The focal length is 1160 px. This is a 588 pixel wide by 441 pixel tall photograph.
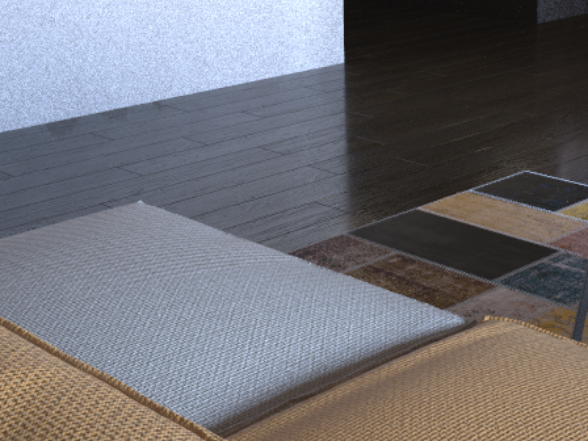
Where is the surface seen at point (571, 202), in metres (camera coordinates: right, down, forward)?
(0.80, -0.05, 3.33)

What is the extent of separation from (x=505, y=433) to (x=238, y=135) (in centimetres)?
300

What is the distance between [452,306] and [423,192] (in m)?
0.90

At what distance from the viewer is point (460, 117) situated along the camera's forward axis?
4376 millimetres

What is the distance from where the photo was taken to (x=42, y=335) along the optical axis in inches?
63.6

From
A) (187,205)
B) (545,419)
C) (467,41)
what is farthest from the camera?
(467,41)

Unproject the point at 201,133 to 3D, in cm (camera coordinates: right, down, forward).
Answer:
(-33, -32, 426)

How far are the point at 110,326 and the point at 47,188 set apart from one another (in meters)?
2.09

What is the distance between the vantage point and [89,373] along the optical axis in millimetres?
1003

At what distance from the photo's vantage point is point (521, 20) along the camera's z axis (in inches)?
254

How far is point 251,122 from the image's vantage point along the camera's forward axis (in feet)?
14.4

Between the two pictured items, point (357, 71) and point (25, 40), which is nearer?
point (25, 40)

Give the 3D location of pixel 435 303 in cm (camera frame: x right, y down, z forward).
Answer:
(32, 19, 267)

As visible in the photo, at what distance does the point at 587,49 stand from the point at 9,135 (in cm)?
286

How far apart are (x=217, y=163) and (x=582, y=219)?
127 centimetres

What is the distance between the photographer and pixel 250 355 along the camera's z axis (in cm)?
160

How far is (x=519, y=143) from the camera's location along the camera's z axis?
3.99 meters

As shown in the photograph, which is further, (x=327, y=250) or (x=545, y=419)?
(x=327, y=250)

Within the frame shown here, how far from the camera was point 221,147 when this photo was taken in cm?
405

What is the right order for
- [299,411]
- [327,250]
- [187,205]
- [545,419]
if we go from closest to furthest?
1. [545,419]
2. [299,411]
3. [327,250]
4. [187,205]

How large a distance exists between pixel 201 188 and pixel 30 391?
2.68 meters

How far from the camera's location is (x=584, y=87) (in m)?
4.81
